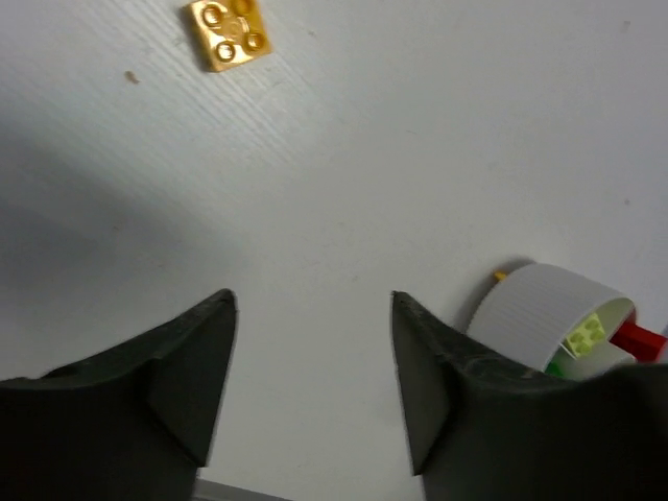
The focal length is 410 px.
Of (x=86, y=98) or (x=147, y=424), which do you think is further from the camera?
(x=86, y=98)

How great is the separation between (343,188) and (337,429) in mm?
232

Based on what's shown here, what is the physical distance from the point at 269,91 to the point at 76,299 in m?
0.16

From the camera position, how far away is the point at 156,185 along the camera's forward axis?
0.23 meters

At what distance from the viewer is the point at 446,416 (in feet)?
0.25

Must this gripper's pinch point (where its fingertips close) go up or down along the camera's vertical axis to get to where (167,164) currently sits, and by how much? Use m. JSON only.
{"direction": "up", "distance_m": 0.066}

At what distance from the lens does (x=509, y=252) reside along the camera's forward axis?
40.4cm

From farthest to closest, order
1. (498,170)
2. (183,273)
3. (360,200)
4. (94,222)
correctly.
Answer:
(498,170) → (360,200) → (183,273) → (94,222)

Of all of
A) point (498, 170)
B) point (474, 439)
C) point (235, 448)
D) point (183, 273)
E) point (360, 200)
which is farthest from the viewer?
point (498, 170)

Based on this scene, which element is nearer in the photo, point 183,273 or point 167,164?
point 167,164

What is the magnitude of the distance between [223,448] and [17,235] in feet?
0.71

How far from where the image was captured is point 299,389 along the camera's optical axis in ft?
1.11

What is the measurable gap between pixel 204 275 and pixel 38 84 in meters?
0.13

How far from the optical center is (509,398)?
5.0cm

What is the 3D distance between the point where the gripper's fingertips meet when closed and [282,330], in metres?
0.17

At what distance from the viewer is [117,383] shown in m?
0.07

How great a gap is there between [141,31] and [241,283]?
15.3 centimetres

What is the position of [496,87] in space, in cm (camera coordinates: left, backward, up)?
(-13.2, -31.5, 13.0)

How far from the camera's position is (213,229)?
0.826 feet

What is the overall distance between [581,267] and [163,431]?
525 millimetres

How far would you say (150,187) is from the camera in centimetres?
22.6

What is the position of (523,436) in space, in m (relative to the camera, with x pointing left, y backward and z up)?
(-0.025, -0.052, -0.023)

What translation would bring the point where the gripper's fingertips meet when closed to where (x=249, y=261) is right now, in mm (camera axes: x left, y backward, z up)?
(45, -123, 12)

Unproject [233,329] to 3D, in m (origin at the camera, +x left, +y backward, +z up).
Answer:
(0.033, -0.145, -0.026)

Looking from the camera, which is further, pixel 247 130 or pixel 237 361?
pixel 237 361

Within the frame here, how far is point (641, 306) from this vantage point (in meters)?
0.62

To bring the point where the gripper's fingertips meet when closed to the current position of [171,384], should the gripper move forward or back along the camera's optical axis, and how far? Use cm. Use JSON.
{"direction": "back", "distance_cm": 6.1}
